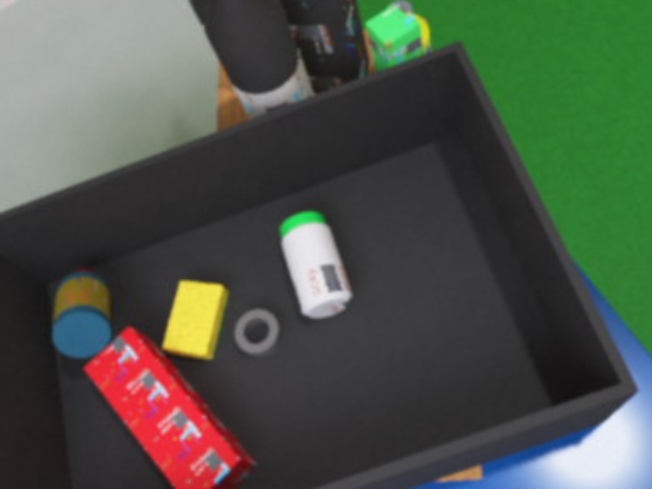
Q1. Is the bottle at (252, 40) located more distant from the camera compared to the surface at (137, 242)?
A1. No

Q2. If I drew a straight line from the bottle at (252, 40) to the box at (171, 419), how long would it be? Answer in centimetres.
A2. 41.3 cm

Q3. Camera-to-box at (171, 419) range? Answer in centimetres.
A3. 74.6 cm

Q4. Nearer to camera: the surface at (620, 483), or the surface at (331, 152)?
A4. The surface at (620, 483)

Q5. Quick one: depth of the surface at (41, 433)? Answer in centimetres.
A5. 78.2 cm

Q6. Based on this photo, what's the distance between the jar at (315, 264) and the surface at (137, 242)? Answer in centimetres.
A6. 25.9 cm

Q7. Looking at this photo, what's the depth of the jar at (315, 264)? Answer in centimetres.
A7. 78.8 cm

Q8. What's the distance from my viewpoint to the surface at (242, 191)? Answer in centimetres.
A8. 86.2 cm

